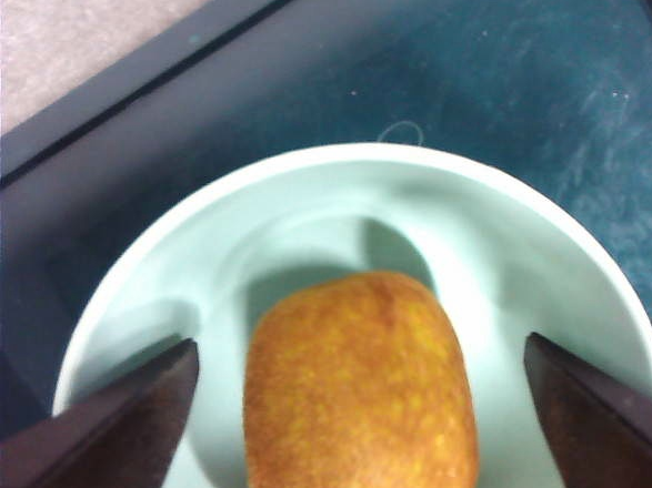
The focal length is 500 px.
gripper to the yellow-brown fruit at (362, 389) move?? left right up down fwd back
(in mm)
1 mm left, 0 mm down, 15 mm back
